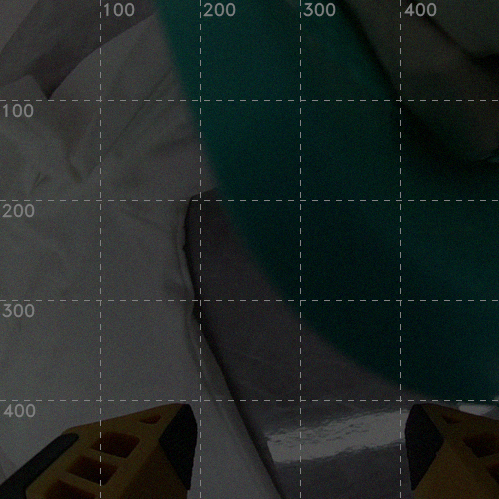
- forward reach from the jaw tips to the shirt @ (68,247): 104 millimeters
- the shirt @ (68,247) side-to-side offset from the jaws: 148 millimeters left
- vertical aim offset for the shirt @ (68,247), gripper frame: 4 millimeters up
